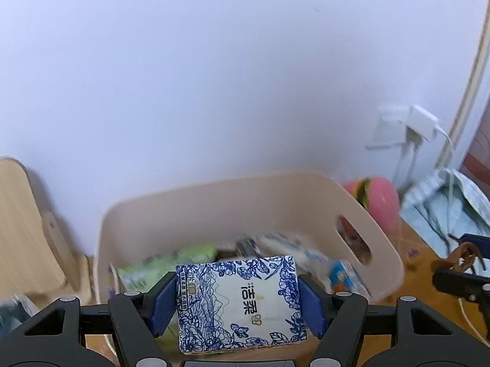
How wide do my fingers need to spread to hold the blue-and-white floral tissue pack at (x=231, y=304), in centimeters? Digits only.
5.5
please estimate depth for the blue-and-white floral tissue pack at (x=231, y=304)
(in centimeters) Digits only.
12.8
